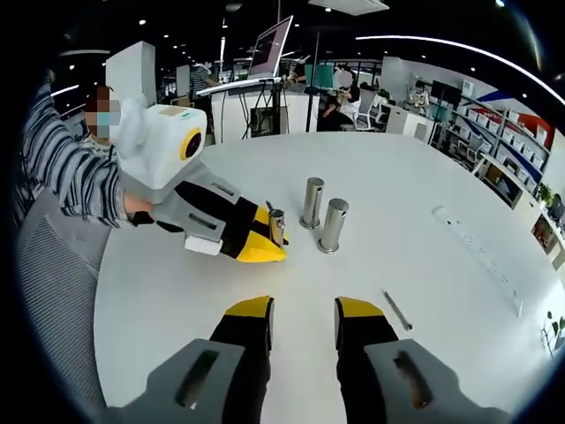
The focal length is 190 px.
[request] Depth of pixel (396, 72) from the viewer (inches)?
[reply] approx. 144 inches
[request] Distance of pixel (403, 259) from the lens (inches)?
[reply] approx. 8 inches
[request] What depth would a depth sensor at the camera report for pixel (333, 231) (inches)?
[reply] approx. 8 inches
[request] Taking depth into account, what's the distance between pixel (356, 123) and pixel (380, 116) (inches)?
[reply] approx. 51 inches
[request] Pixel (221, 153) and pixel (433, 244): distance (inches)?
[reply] approx. 19 inches
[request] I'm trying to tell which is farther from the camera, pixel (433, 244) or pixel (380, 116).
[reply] pixel (380, 116)
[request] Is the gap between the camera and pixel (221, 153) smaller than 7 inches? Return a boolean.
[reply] false
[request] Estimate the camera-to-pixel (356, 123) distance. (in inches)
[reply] approx. 84 inches
